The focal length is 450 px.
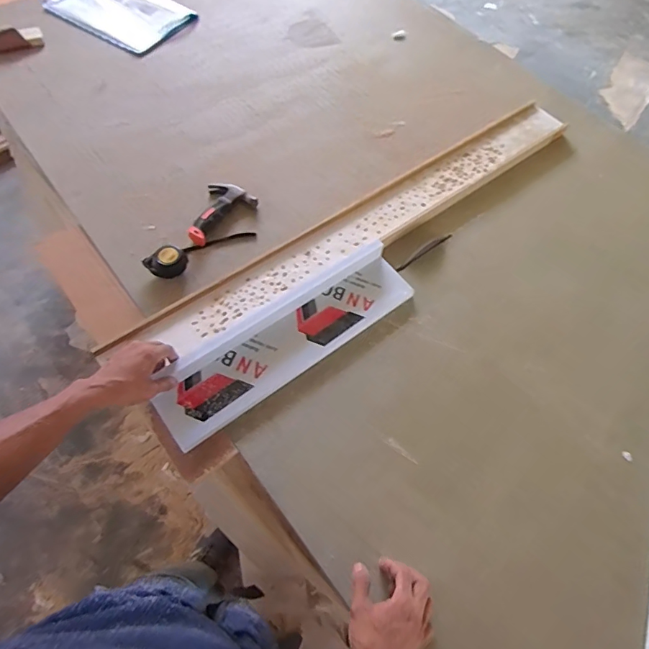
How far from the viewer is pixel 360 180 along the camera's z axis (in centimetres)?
98.4

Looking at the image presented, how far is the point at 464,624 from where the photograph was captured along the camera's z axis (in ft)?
1.998

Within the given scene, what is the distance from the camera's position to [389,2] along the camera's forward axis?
1.347 metres

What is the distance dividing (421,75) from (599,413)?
917mm

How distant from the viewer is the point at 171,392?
2.331ft

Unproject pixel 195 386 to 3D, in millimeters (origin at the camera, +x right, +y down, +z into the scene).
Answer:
(-208, 100, 725)

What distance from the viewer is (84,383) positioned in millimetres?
580

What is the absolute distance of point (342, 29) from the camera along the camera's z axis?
1.253 m

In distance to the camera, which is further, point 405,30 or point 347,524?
point 405,30

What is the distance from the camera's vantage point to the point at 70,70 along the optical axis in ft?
3.555

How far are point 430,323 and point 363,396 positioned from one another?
192mm

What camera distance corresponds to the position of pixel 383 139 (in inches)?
41.37

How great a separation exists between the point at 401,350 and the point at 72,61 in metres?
1.064

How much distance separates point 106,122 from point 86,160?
12.4cm

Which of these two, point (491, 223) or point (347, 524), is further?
point (491, 223)

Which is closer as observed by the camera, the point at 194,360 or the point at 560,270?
the point at 194,360

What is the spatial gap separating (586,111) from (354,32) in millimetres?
650

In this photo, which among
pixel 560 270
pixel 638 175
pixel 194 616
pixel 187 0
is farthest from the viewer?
pixel 187 0

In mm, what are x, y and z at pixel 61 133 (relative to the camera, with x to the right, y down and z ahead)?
(-567, -412, 972)

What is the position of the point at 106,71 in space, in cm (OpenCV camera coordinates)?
(-53.3, -61.8, 110.1)

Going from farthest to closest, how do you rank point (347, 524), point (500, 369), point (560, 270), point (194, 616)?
point (560, 270) → point (500, 369) → point (347, 524) → point (194, 616)

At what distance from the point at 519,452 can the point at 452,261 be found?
1.257ft

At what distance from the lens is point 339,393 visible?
76.0 cm
